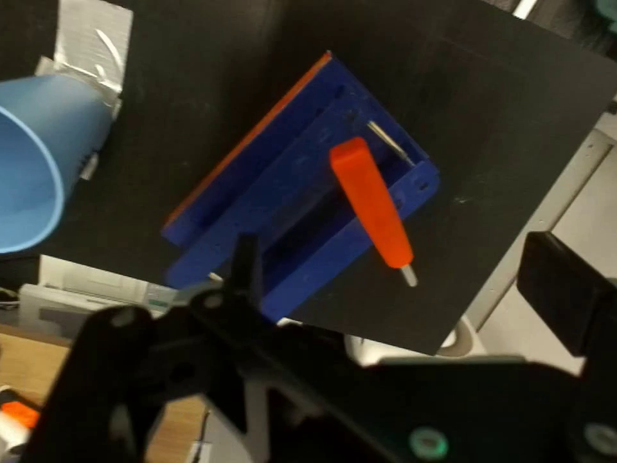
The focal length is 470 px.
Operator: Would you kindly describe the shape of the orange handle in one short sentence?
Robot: It is long and narrow, with fairly straight sides.
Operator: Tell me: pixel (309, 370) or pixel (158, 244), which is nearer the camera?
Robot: pixel (309, 370)
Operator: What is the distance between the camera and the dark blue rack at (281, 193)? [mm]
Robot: 349 mm
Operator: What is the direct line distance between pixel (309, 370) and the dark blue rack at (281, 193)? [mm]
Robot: 272 mm
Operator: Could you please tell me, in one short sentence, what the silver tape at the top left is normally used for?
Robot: It is normally used for sticking things together or holding them in place.
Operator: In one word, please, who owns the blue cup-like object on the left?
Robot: Unknown
